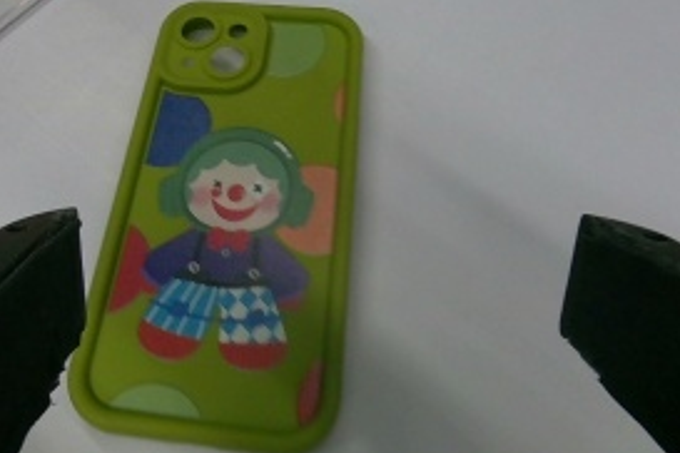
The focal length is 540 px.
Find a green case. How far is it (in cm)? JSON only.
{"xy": [207, 359], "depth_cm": 15.1}
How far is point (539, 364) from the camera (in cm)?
15.6
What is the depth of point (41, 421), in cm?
15.7
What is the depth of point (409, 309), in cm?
16.5
